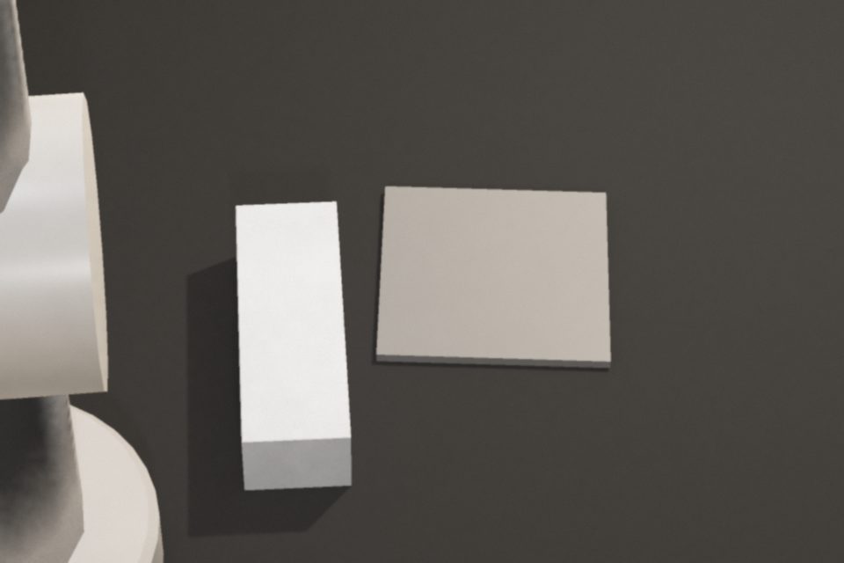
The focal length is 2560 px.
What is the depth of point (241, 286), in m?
1.113
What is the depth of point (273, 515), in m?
1.072
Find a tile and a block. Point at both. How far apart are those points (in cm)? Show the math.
Tile: at (494, 277), depth ≈ 115.7 cm
Block: at (292, 347), depth ≈ 109.0 cm
Offset in the image plane ≈ 9.3 cm
Depth offset = 115.7 - 109.0 = 6.7 cm
Straight-line distance = √(offset in the image plane² + depth offset²) = √(9.3² + 6.7²) = 11.5 cm
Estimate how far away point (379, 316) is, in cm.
114.1
